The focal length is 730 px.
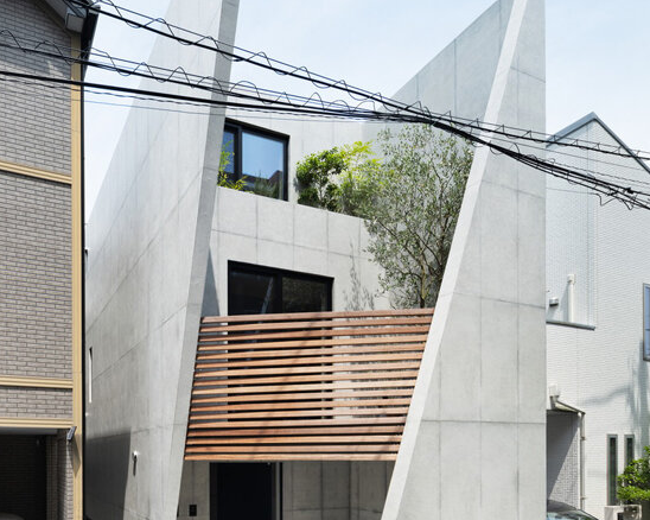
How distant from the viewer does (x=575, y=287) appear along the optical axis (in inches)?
661

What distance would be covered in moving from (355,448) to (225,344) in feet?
7.16

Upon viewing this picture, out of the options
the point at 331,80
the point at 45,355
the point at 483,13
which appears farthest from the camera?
the point at 483,13

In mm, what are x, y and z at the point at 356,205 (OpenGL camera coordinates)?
(584, 1002, -13492)

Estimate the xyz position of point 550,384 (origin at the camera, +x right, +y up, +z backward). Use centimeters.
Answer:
(481, -264, -1549)

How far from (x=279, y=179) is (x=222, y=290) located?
10.0 feet

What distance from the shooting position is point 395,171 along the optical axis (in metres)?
12.2

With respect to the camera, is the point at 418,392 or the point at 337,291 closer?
the point at 418,392

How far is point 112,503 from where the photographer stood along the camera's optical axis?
1415cm

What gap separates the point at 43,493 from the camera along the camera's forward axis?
12151mm

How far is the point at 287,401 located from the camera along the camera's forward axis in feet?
31.3

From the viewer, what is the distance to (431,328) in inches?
362

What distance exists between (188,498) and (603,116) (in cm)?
1270

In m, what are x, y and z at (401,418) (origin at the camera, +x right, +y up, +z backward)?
(0.95, -1.97, -9.08)

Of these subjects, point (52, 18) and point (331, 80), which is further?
point (52, 18)

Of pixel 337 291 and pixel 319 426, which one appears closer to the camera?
pixel 319 426

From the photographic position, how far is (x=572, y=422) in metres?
15.9

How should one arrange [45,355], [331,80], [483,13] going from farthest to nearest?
1. [483,13]
2. [45,355]
3. [331,80]

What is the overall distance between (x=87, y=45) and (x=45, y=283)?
3.68 metres

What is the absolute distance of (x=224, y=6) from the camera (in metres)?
9.12

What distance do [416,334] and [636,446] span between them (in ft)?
32.4

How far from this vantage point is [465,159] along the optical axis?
11.6 m

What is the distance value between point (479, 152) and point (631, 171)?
399 inches
